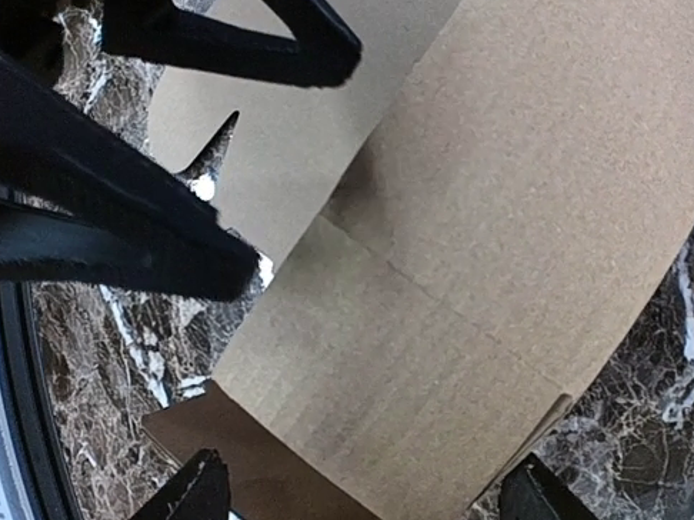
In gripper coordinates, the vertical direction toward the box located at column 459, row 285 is up.
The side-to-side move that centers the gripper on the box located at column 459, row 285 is 16 mm right.
